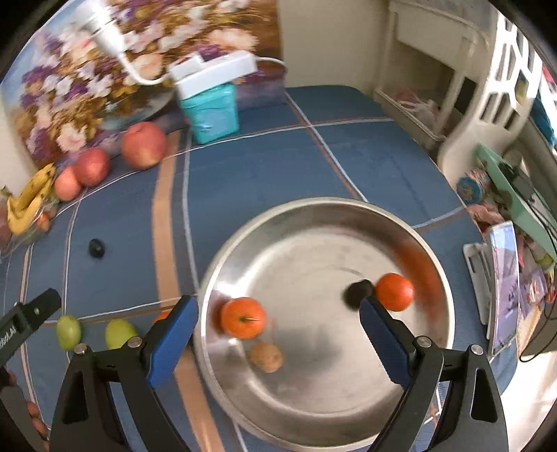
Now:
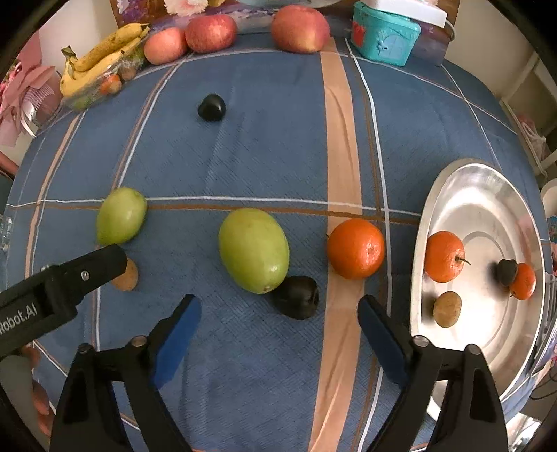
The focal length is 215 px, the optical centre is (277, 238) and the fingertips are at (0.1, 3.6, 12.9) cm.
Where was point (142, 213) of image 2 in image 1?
[78, 327]
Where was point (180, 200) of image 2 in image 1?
[93, 317]
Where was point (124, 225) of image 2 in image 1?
[70, 336]
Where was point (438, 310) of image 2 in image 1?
[256, 360]
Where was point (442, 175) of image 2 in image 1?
[218, 253]
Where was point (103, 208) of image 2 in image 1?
[58, 327]
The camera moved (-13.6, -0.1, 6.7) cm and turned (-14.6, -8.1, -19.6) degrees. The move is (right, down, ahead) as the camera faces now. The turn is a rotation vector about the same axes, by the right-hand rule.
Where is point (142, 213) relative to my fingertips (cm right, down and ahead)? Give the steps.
Match in image 1: (78, 327)
Lens distortion: too large to triangulate
Depth by eye: about 14.0 cm
Right of the camera: about -10.3 cm
Down from the camera: about -1.9 cm
Offset = (right, down, depth) - fingertips = (-10.3, -1.9, 14.0) - (0.1, 3.6, 12.9) = (-10.4, -5.5, 1.1) cm
Between the fingers? no
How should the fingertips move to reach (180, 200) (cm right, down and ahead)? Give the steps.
Match in image 1: (93, 317)
Lens distortion: too large to triangulate
Depth by eye: about 15.4 cm
Right of the camera: about -7.6 cm
Down from the camera: about -3.0 cm
Offset = (right, down, depth) - fingertips = (-7.6, -3.0, 15.4) - (0.1, 3.6, 12.9) = (-7.7, -6.6, 2.5) cm
Between the fingers? no
